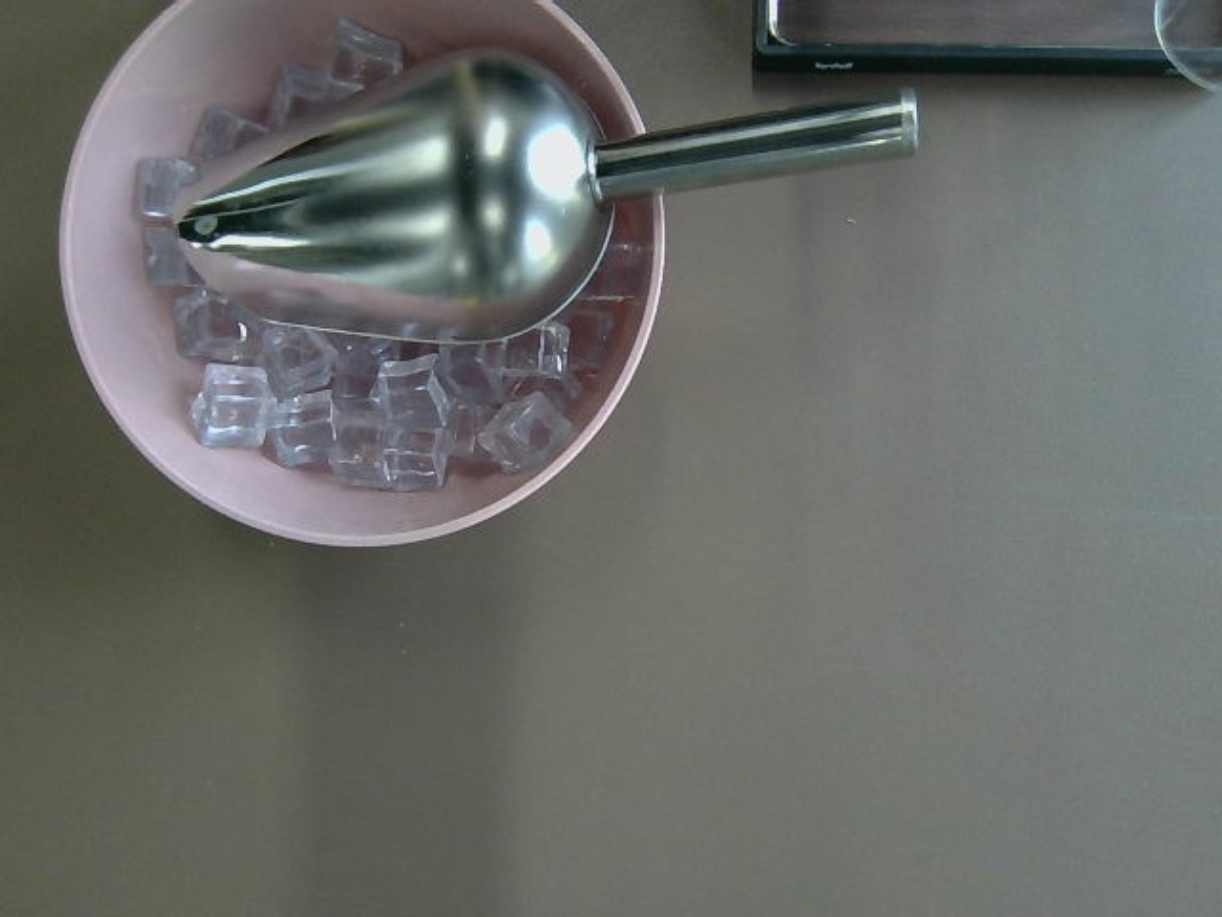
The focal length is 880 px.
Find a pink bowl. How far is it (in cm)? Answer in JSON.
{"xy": [210, 52], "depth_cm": 31.0}
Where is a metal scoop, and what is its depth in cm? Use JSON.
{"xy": [440, 209], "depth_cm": 27.5}
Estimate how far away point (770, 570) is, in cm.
38.2
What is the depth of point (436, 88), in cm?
27.7
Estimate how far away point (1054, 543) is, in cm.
37.8
